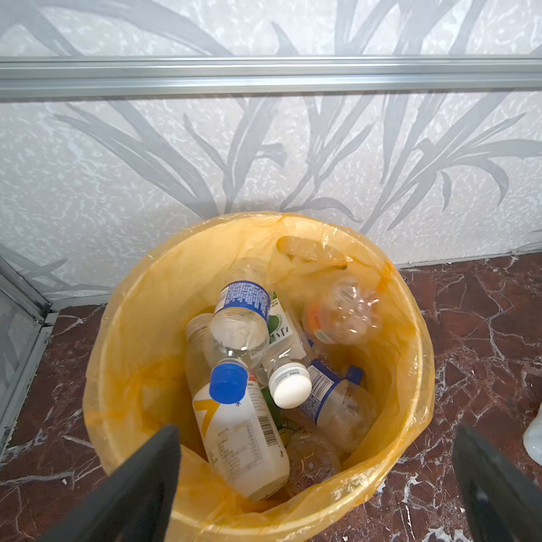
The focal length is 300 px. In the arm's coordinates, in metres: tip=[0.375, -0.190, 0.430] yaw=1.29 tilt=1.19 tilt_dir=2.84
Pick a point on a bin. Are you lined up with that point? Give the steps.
Bin: at (424, 357)
Going straight down, the gripper lands at: (306, 498)
Offset right in the picture ≈ 0.092 m
Offset up in the picture ≈ 0.086 m
Picture right, in the arm's axes = (cos(yaw), sin(yaw)) = (cos(1.29), sin(1.29)) = (0.277, 0.961)
Picture up, in the arm's axes = (-sin(yaw), cos(yaw)) = (-0.961, 0.277)
Move = offset right · picture right + offset up · picture up = 0.092 · (0.277, 0.961) + 0.086 · (-0.961, 0.277) = (-0.057, 0.112) m
Target = tip + move = (0.375, -0.190) + (-0.057, 0.112) = (0.318, -0.078) m
Length of the move = √((-0.057)² + 0.112²) = 0.126 m
Lined up (within 0.02 m)? 0.126 ≥ 0.02, so no
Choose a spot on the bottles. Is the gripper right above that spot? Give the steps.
Bottles: at (238, 426)
Going straight down, the gripper lands at: (306, 498)
Offset right in the picture ≈ -0.062 m
Offset up in the picture ≈ 0.059 m
Picture right, in the arm's axes = (cos(yaw), sin(yaw)) = (cos(1.29), sin(1.29)) = (0.277, 0.961)
Picture up, in the arm's axes = (-sin(yaw), cos(yaw)) = (-0.961, 0.277)
Move = offset right · picture right + offset up · picture up = -0.062 · (0.277, 0.961) + 0.059 · (-0.961, 0.277) = (-0.074, -0.043) m
Target = tip + move = (0.375, -0.190) + (-0.074, -0.043) = (0.301, -0.233) m
Length of the move = √((-0.074)² + (-0.043)²) = 0.086 m
Lined up (within 0.02 m)? 0.086 ≥ 0.02, so no
